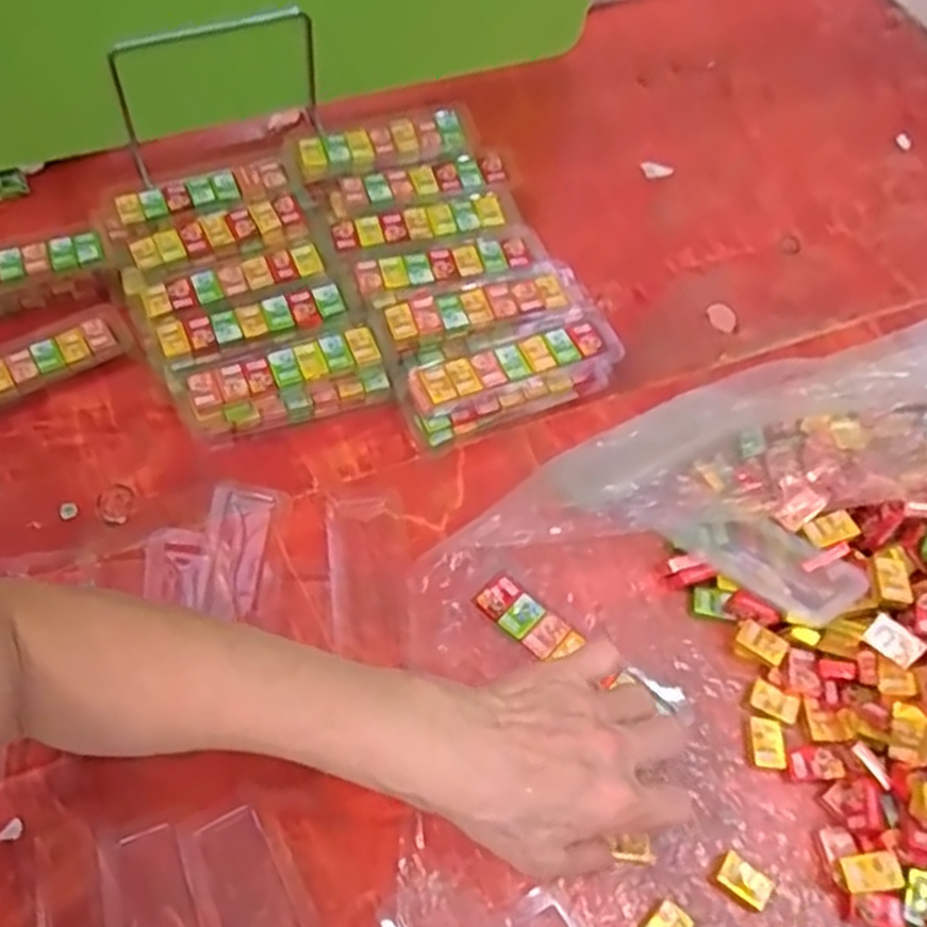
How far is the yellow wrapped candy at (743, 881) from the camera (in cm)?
40.2
